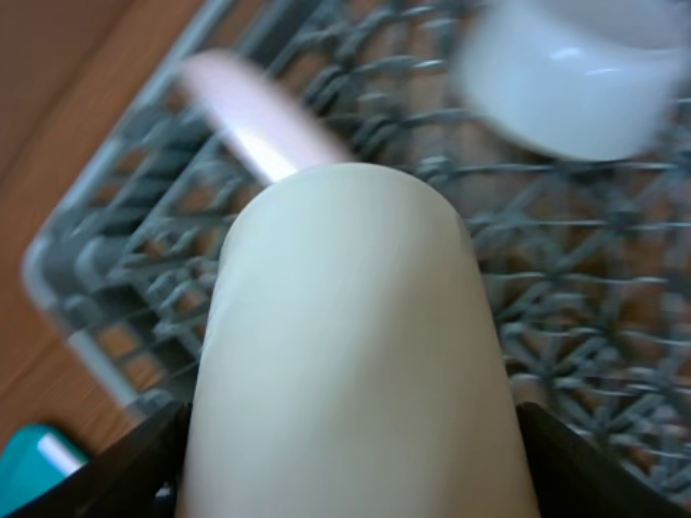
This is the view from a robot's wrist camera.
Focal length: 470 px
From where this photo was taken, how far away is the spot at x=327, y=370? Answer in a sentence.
The spot at x=327, y=370 sits 3 inches from the camera.
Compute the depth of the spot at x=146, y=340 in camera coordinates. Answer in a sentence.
The spot at x=146, y=340 appears at a camera distance of 15 inches.
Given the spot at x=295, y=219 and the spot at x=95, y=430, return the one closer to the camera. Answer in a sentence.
Depth-wise, of the spot at x=295, y=219 and the spot at x=95, y=430, the nearer is the spot at x=295, y=219.
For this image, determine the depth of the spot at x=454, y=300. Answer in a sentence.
The spot at x=454, y=300 is at a depth of 3 inches.
